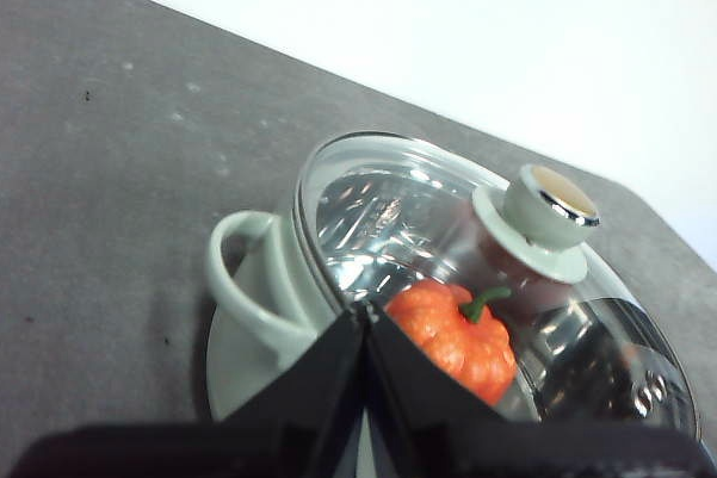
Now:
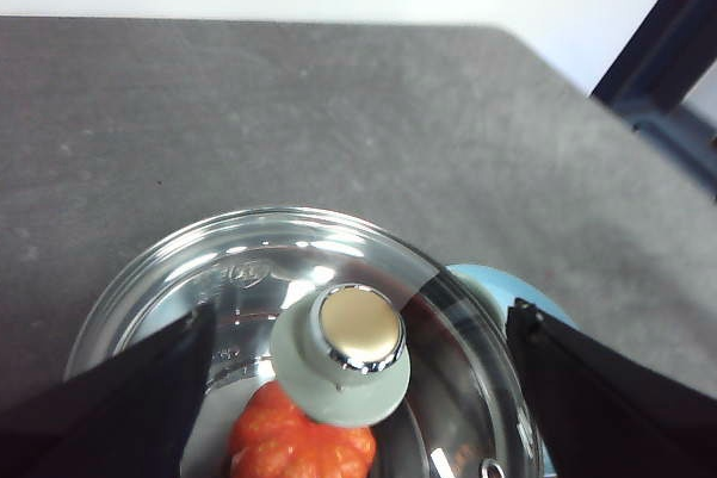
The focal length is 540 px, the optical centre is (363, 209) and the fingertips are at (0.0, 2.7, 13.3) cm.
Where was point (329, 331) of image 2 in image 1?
[539, 183]
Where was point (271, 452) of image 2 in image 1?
[430, 316]
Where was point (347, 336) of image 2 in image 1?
[553, 192]
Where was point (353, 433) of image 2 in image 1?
[500, 342]
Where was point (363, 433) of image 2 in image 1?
[507, 348]
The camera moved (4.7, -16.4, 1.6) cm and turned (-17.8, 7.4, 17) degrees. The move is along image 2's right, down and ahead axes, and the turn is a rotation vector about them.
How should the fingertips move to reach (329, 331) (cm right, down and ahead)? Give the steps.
In image 1: (539, 183)
Lens distortion: small
With the camera's turn undone = (539, 183) rotated by (17.8, -7.4, -17) degrees = (434, -31)
Shift in y = -31 - 331 = -362 px
Pixels from centre = -31 - 209 = -240 px
Depth = (focal length * move down - pixels from centre * move ahead) / shift = (540 * (-16.4) - (-240) * 1.6) / (-362) = (-8856 - (-384)) / (-362) = -8472 / (-362) = 23.4 cm
Right of the camera = (x - centre x) * depth / focal length = (329 - 363) * 23.4 / 540 = -1.5 cm
Down from the camera = (y - centre y) * depth / focal length = (331 - 209) * 23.4 / 540 = 5.3 cm
From the fingertips = (right, down, depth) - fingertips = (-1.5, 5.3, 23.4) - (0.0, 2.7, 13.3) = (-1.5, 2.6, 10.1) cm
Between the fingers? no
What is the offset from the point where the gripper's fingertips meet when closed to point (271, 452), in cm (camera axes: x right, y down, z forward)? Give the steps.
In image 1: (430, 316)
Lens distortion: small
With the camera's turn undone = (430, 316) rotated by (17.8, -7.4, -17) degrees = (363, 135)
Shift in y = 135 - 452 = -317 px
Pixels from centre = 135 - 209 = -74 px
Depth = (focal length * move down - pixels from centre * move ahead) / shift = (540 * (-16.4) - (-74) * 1.6) / (-317) = (-8856 - (-118.4)) / (-317) = -8737.6 / (-317) = 27.6 cm
Right of the camera = (x - centre x) * depth / focal length = (271 - 363) * 27.6 / 540 = -4.7 cm
Down from the camera = (y - centre y) * depth / focal length = (452 - 209) * 27.6 / 540 = 12.4 cm
From the fingertips = (right, down, depth) - fingertips = (-4.7, 12.4, 27.6) - (0.0, 2.7, 13.3) = (-4.7, 9.7, 14.3) cm
Between the fingers? no
